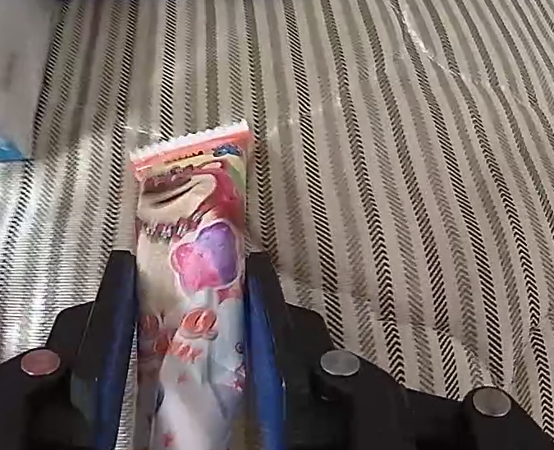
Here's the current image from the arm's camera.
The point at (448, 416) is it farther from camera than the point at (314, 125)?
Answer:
no
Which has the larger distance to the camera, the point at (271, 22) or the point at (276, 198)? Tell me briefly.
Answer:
The point at (271, 22) is further away.
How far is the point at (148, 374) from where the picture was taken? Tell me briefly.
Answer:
Its depth is about 9.4 centimeters.
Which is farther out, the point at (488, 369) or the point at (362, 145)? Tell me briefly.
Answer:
The point at (362, 145) is more distant.
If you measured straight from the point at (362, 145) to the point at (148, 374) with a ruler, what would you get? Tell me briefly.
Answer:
It's about 10.5 centimeters.
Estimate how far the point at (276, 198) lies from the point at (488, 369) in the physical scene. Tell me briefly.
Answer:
~8.4 centimeters
